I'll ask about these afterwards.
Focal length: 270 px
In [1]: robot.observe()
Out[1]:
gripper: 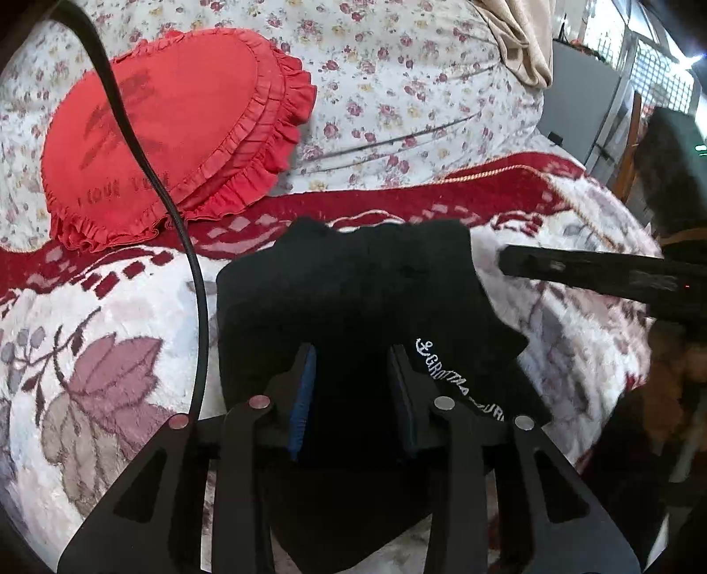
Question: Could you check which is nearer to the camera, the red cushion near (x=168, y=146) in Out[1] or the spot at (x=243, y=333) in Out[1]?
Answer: That would be the spot at (x=243, y=333) in Out[1].

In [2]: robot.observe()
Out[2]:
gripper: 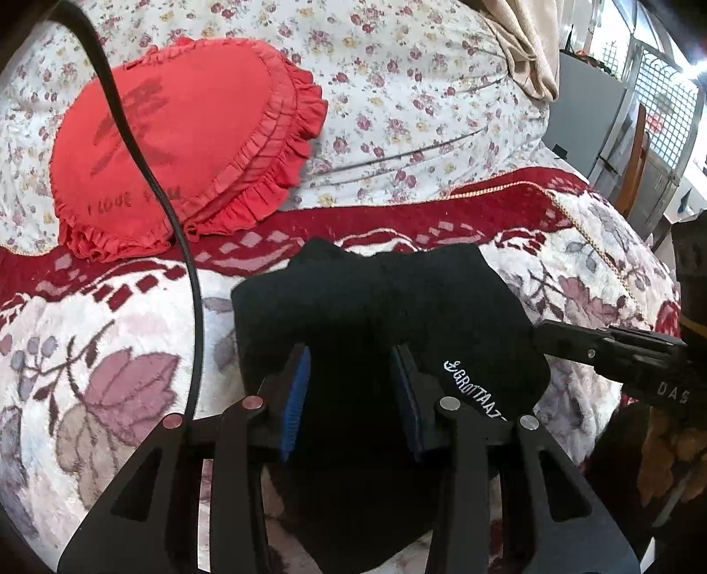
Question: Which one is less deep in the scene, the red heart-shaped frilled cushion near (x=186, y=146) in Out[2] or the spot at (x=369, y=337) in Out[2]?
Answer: The spot at (x=369, y=337) in Out[2], it seems.

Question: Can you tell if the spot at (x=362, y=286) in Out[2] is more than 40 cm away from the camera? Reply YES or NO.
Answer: NO

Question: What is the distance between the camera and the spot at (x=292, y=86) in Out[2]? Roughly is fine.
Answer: The camera is 28 cm from the spot at (x=292, y=86) in Out[2].

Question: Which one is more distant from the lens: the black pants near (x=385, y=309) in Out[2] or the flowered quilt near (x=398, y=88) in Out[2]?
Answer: I think the flowered quilt.

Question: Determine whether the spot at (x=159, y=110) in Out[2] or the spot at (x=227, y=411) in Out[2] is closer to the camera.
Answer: Should be the spot at (x=227, y=411) in Out[2].

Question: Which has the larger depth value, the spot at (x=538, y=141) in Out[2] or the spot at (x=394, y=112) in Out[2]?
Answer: I'd go with the spot at (x=538, y=141) in Out[2].

